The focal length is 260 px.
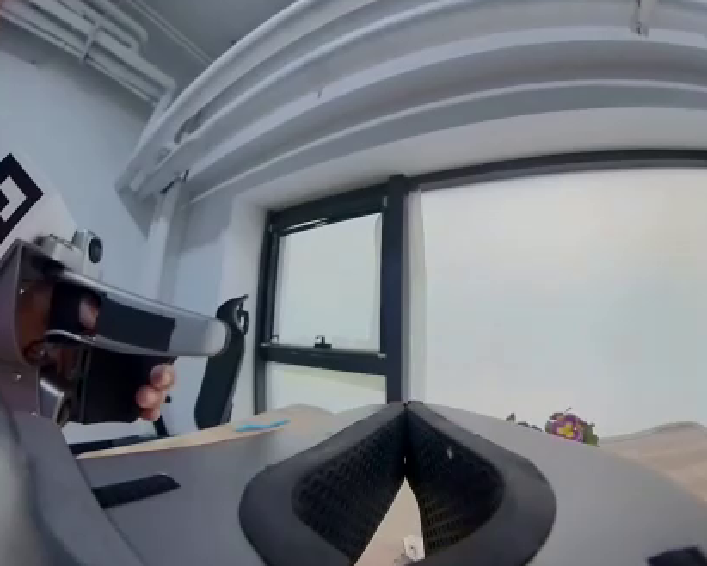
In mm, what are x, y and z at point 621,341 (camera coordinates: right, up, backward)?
(1019, -241, -665)

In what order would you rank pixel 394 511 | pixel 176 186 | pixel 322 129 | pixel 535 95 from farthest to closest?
pixel 176 186 → pixel 322 129 → pixel 535 95 → pixel 394 511

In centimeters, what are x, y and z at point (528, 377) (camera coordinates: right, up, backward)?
(69.3, -39.4, -86.1)

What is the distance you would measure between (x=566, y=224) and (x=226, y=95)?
5.450 feet

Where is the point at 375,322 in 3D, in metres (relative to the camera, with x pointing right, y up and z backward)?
(0.106, -0.194, -1.253)

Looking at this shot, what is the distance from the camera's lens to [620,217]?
2.331 feet

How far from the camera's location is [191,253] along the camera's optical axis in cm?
173.9

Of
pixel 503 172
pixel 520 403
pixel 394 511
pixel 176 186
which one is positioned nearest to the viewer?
pixel 394 511

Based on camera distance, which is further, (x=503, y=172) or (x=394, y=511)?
(x=503, y=172)

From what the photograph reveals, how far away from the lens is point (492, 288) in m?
1.00

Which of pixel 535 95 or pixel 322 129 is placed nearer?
pixel 535 95

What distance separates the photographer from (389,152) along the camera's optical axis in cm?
103.2

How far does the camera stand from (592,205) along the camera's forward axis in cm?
78.3

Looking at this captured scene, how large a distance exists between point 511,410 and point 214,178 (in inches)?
88.69

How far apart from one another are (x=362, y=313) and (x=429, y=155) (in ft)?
2.67

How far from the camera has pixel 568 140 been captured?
2.410 ft

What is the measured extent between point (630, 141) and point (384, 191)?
46.42 inches

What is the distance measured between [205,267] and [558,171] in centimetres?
200.5

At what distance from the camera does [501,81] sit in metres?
0.75

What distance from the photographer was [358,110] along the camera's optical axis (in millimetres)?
1088

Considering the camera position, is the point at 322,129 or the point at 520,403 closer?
the point at 520,403

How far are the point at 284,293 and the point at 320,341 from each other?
406 millimetres

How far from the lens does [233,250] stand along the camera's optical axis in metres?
1.50
